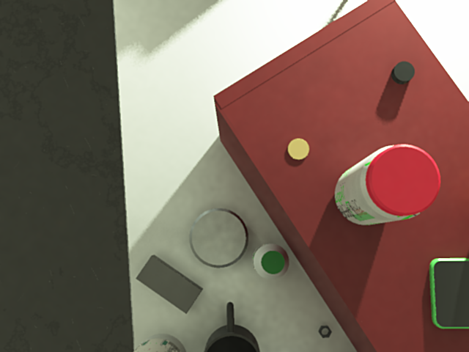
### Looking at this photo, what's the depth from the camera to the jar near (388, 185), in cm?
42.6

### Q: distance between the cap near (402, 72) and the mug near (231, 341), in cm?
43.7

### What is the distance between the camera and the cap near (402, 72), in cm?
57.4

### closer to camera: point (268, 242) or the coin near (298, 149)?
coin near (298, 149)

